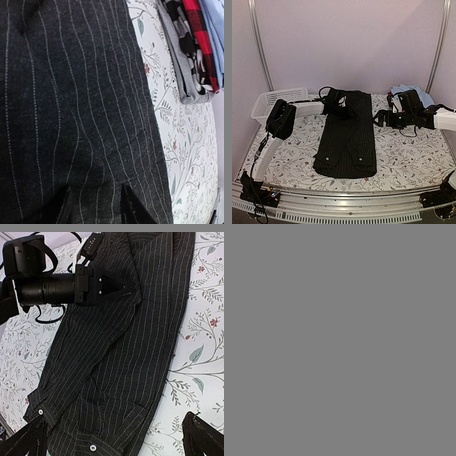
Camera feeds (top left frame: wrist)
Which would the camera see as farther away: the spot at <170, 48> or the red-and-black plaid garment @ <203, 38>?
It would be the spot at <170, 48>.
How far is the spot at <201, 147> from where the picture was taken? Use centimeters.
34.2 centimeters or so.
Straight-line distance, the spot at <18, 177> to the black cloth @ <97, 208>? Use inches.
Best guess: 2.3 inches.
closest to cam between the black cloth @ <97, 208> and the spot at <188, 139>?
The black cloth @ <97, 208>, by the look of it.
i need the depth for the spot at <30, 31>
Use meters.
Somewhere near 0.068 meters.
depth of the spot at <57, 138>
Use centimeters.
7.7 centimeters from the camera.
